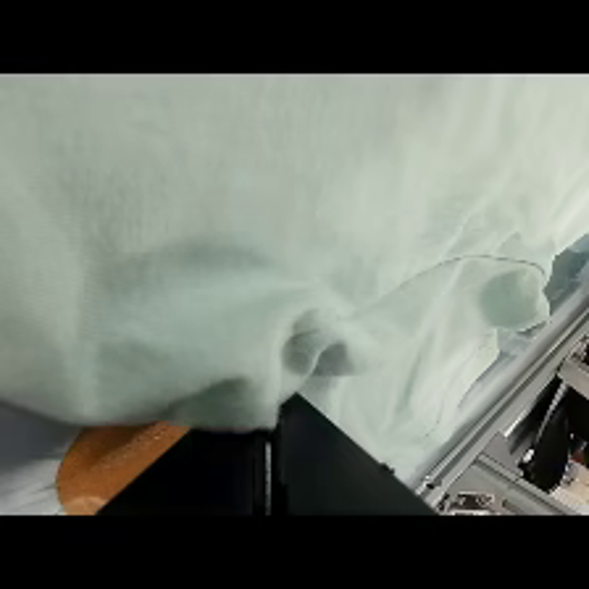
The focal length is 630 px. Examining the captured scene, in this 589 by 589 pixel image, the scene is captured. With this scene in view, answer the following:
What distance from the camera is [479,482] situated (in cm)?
42.8

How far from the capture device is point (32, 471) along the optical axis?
0.409ft

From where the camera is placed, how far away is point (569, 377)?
51.8 centimetres

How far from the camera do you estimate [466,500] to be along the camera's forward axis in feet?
1.41

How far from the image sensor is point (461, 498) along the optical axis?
1.407 feet
